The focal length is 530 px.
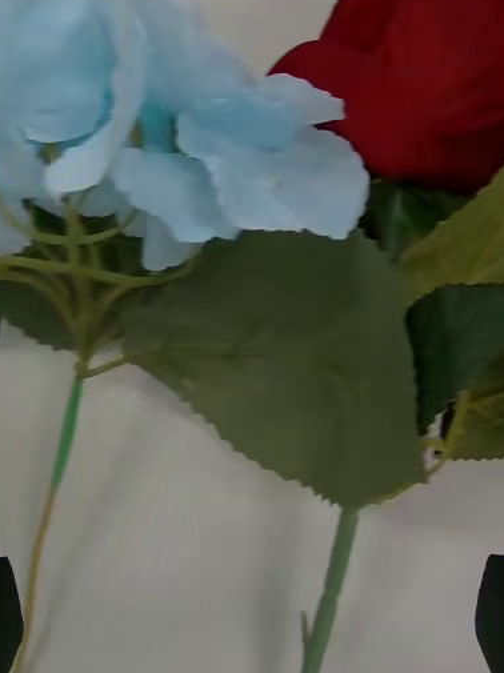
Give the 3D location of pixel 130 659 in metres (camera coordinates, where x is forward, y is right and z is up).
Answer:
(0.201, -0.046, -0.122)

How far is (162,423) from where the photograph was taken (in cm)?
19.5

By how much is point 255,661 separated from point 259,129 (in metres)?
0.18

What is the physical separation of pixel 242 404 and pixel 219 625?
0.09 metres

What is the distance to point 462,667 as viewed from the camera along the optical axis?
0.18 metres

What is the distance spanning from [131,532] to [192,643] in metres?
0.05

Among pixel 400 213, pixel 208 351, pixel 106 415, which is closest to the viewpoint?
pixel 400 213

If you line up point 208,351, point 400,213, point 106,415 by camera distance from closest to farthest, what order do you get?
point 400,213
point 208,351
point 106,415

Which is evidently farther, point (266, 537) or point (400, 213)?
point (266, 537)

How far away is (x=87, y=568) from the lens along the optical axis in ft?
0.67

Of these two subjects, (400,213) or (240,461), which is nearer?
(400,213)

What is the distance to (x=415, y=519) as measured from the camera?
18.0 cm

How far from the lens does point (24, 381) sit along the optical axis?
0.20m

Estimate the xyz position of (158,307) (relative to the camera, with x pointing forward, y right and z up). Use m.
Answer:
(0.171, -0.031, 0.010)

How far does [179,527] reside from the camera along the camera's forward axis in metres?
0.20

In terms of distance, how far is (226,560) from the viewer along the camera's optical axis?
0.632ft

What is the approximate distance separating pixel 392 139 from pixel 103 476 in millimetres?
154

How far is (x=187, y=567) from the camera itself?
7.69 inches

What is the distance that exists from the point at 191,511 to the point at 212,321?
74 mm

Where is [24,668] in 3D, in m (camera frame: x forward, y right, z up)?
(0.210, -0.091, -0.132)

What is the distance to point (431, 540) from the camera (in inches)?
7.07
